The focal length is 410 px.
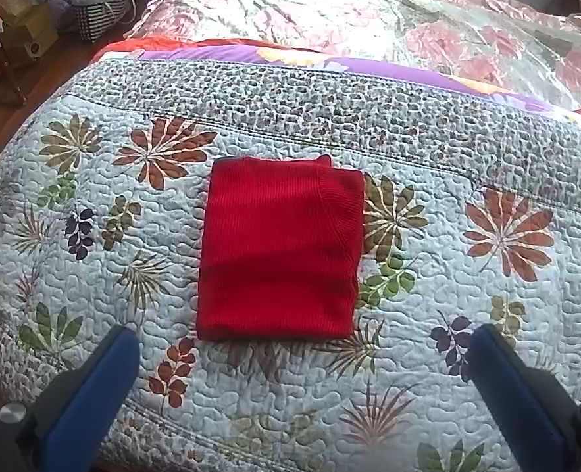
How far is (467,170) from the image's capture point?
59.3 centimetres

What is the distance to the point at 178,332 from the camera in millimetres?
544

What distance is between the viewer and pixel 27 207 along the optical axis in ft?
2.090

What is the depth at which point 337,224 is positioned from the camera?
55.9 cm

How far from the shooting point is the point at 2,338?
55.8 cm

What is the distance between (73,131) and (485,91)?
799 millimetres

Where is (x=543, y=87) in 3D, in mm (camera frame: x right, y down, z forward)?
(763, -445, 986)

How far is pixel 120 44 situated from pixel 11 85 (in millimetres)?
1355

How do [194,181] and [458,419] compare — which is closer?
[458,419]

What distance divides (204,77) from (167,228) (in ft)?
1.087

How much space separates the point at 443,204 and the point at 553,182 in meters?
0.209

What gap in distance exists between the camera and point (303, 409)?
481 mm

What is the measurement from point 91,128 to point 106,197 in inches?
7.48

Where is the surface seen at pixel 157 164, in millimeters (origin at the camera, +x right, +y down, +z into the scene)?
(-228, -120, 657)

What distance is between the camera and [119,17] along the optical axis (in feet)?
6.790

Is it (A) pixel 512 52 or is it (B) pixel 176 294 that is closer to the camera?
(B) pixel 176 294

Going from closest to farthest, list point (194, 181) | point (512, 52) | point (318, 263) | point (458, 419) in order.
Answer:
point (458, 419), point (318, 263), point (194, 181), point (512, 52)

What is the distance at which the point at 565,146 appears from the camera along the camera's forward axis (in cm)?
56.7

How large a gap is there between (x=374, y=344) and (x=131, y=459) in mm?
382

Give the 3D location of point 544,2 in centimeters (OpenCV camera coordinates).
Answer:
(130.6, -119.4, 151.6)

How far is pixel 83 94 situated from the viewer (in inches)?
29.89

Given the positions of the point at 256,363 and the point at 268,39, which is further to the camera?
the point at 268,39

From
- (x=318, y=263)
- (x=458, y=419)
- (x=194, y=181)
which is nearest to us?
(x=458, y=419)
